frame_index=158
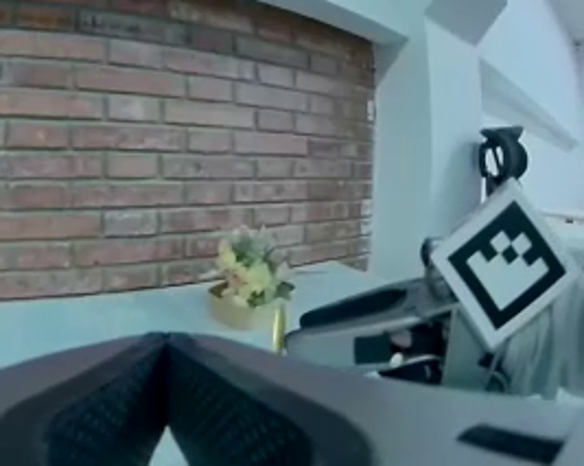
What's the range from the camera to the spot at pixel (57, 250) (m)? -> The spot at pixel (57, 250) is at a depth of 0.518 meters.
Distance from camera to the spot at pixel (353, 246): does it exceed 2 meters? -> Nope.
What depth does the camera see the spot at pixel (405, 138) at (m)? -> The z-distance from the camera to the spot at pixel (405, 138) is 1.011 meters.
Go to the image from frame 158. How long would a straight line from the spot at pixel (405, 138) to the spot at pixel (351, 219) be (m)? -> The spot at pixel (351, 219) lies at a distance from the spot at pixel (405, 138) of about 0.293 meters.
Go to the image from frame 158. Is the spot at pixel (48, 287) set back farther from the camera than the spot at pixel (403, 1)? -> Nope.
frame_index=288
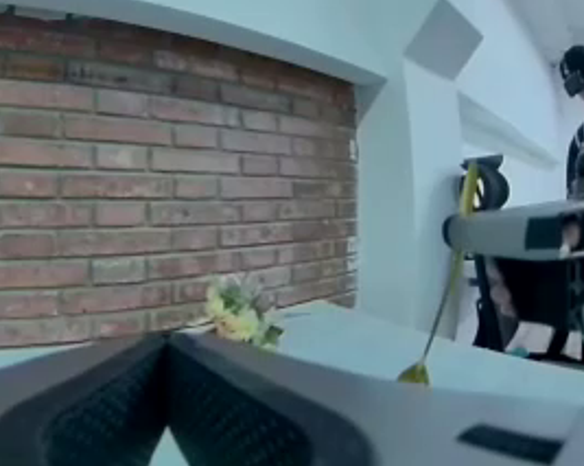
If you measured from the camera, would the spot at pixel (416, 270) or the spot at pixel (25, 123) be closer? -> Weighing the spot at pixel (416, 270) against the spot at pixel (25, 123) for camera distance, the nearer is the spot at pixel (25, 123).
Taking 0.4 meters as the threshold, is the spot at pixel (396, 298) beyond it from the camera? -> Yep.
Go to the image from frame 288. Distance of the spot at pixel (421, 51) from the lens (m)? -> The scene depth at the spot at pixel (421, 51) is 0.989 meters.
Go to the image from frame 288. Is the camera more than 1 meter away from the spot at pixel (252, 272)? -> Nope.
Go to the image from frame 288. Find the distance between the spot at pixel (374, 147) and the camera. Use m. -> From the look of it, the spot at pixel (374, 147) is 1.073 meters from the camera.
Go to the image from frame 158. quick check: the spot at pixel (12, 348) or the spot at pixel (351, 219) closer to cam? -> Looking at the spot at pixel (12, 348) and the spot at pixel (351, 219), the camera sits closer to the spot at pixel (12, 348).
